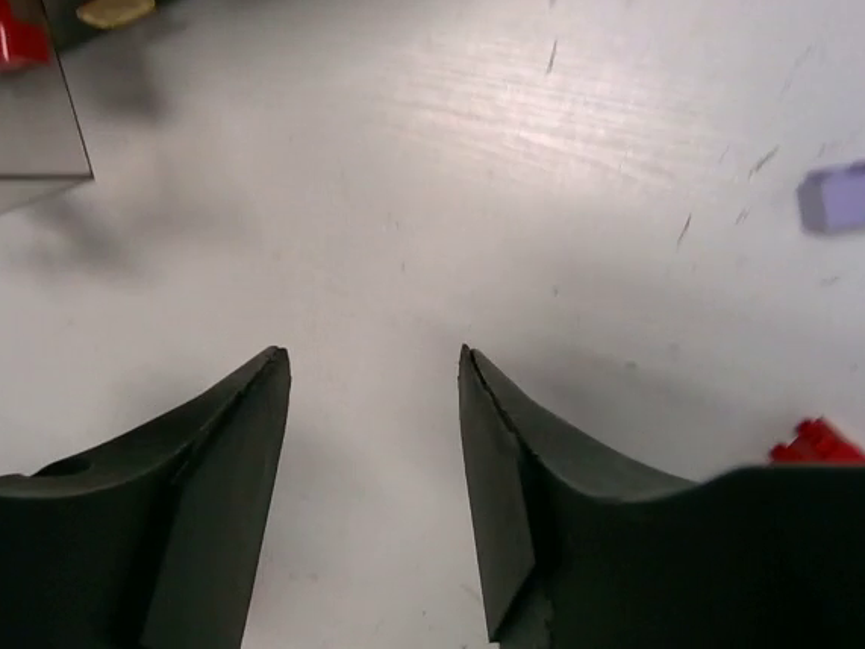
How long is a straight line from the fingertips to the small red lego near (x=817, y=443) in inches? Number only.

8.9

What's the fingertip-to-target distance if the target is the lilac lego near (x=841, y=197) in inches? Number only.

8.0

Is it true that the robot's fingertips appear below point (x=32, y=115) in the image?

yes

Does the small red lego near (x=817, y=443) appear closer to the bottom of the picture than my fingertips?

yes

